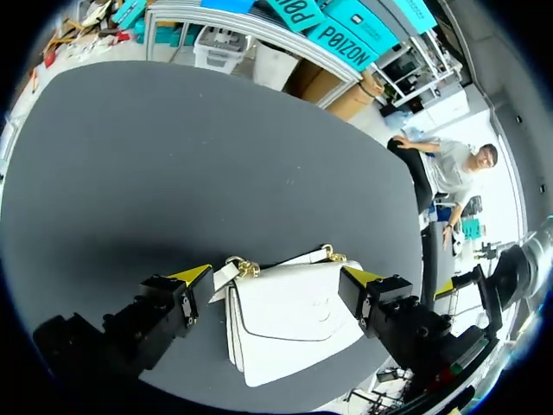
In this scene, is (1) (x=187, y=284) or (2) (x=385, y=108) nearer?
(1) (x=187, y=284)

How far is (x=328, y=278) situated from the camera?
21.4 centimetres

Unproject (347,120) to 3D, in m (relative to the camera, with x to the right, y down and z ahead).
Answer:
(0.446, -0.530, 0.992)

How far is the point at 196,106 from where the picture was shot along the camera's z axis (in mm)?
229

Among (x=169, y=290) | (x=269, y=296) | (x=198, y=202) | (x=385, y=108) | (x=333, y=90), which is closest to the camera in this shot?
(x=169, y=290)

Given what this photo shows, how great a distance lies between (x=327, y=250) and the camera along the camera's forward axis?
11.18 inches

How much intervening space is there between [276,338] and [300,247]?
0.137m

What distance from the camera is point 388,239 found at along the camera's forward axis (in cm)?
39.4

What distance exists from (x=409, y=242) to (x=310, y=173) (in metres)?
0.450

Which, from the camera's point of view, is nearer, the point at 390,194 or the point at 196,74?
the point at 196,74

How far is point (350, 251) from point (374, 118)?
124.61 inches

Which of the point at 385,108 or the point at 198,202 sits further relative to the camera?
the point at 385,108

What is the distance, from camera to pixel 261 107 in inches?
11.29

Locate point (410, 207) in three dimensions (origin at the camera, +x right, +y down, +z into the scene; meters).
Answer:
(0.483, 0.008, 0.527)

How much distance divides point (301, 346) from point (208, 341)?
0.114 meters

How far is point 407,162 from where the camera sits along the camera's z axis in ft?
3.846

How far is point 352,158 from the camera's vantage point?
0.381 m

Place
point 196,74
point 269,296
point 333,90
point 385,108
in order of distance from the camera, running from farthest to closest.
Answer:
1. point 385,108
2. point 333,90
3. point 196,74
4. point 269,296

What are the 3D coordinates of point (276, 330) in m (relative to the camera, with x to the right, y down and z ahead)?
(0.001, 0.126, 0.153)

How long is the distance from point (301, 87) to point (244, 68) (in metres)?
0.470

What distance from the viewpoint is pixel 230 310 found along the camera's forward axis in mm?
174

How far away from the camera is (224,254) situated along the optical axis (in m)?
0.207

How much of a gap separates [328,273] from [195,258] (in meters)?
0.165
